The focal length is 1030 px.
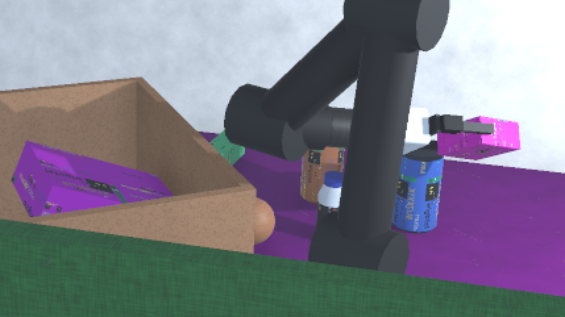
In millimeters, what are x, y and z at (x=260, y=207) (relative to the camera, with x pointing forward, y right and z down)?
(1448, -32, 68)

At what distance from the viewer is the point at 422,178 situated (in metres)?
1.498

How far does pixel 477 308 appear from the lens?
1.910 feet

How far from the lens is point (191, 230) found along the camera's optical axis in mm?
1111

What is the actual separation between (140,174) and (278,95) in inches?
10.18

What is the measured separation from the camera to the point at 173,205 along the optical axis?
1.089 meters

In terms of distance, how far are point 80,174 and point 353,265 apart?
360 millimetres

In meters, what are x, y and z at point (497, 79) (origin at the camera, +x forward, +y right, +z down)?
(1.734, 0.357, -0.132)

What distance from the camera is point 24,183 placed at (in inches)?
49.80

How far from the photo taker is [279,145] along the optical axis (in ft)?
4.055

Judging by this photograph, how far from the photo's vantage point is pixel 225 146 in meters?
1.707

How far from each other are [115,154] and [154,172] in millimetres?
90

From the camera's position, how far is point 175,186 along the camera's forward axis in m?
1.337

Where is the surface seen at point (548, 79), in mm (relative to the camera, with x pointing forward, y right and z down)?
(1719, 437, -131)

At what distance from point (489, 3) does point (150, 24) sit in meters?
0.581

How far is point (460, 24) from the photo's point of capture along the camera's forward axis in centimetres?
170.8
